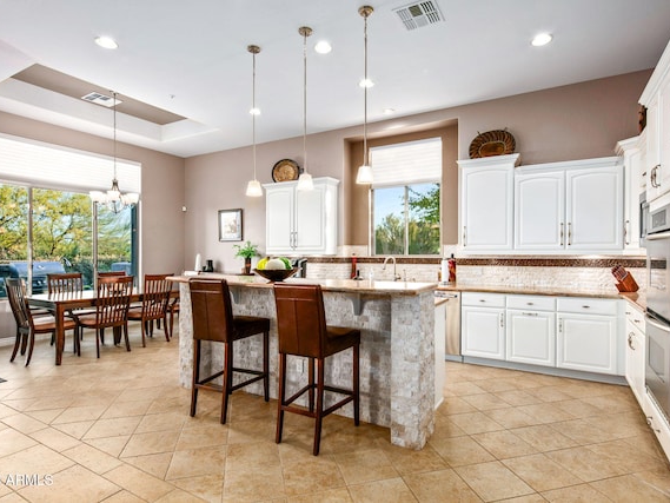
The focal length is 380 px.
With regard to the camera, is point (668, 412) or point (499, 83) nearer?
point (668, 412)

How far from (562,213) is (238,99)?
13.1 ft

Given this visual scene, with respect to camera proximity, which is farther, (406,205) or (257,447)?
(406,205)

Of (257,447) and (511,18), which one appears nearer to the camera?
(257,447)

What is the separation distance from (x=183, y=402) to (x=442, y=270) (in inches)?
127

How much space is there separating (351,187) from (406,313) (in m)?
3.69

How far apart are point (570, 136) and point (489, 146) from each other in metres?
0.85

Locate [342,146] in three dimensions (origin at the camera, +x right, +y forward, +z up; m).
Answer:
(0.11, 5.77, 1.58)

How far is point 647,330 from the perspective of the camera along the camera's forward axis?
103 inches

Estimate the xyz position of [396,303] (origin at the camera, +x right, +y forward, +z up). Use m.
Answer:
(0.41, 2.53, -0.34)

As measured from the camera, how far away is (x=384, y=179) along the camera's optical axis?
224 inches

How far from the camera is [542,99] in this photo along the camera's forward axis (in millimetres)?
4371

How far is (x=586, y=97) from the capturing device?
414 cm

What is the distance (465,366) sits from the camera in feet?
13.9

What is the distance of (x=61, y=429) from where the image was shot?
281 cm

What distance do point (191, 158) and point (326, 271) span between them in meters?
3.77

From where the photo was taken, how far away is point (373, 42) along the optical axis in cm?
345

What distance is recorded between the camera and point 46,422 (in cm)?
292

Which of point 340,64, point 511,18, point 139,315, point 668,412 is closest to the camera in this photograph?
point 668,412

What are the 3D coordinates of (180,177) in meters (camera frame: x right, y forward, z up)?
(-3.00, 7.56, 1.44)

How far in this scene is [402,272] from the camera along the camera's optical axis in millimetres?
5359

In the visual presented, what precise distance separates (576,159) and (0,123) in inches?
282

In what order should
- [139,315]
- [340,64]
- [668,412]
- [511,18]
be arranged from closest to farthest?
[668,412] → [511,18] → [340,64] → [139,315]
